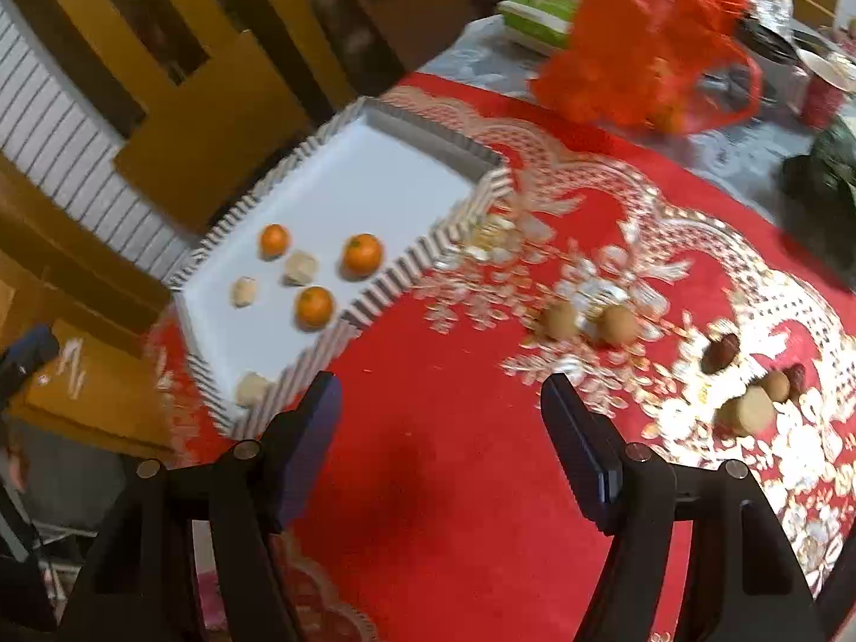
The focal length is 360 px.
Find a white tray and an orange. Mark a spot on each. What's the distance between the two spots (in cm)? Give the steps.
White tray: pixel (385, 171), depth ≈ 36.2 cm
Orange: pixel (315, 302), depth ≈ 27.3 cm
Difference across the image ≈ 13.6 cm
Depth difference = 36.2 - 27.3 = 8.9 cm
Straight-line distance = √(difference across the image² + depth difference²) = √(13.6² + 8.9²) = 16.3 cm
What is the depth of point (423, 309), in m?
0.279
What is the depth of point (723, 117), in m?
0.237
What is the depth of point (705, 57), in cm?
18.5
